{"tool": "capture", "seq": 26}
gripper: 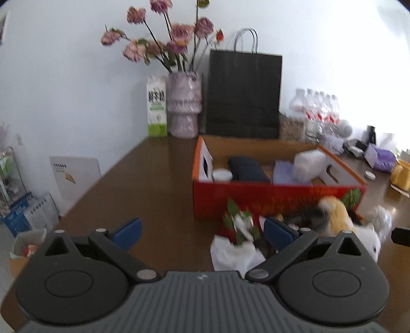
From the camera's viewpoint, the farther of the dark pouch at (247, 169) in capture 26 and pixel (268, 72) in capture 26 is pixel (268, 72) in capture 26.
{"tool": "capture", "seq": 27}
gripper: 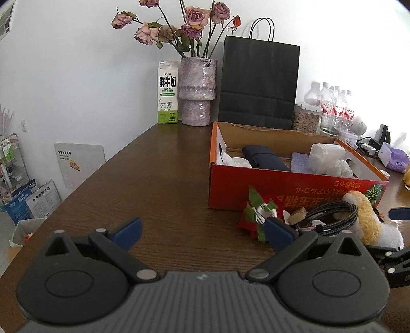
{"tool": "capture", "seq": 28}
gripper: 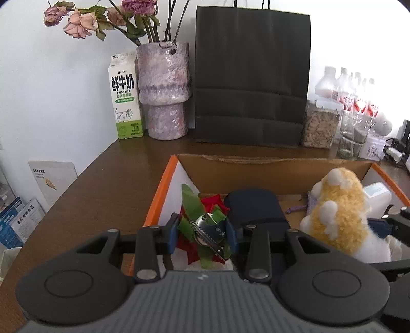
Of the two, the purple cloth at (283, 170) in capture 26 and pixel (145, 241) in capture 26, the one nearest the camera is pixel (145, 241) in capture 26.
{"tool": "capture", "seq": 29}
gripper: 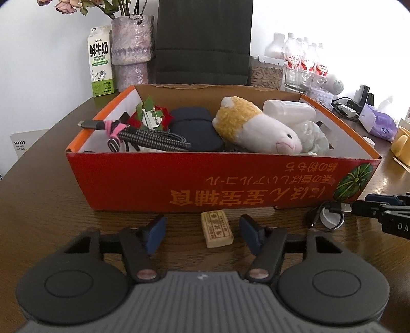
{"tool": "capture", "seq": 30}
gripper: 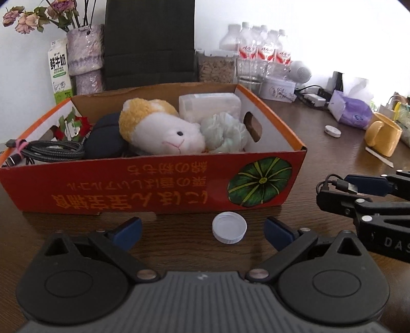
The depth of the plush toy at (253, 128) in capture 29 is 22 cm.
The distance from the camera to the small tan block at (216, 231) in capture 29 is 15 cm.
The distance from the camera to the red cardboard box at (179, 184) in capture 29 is 15 cm.
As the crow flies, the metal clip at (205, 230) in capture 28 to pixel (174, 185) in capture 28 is 9 cm.
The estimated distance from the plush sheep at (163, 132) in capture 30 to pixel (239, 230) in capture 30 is 12 cm.
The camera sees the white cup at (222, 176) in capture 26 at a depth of 39 cm.
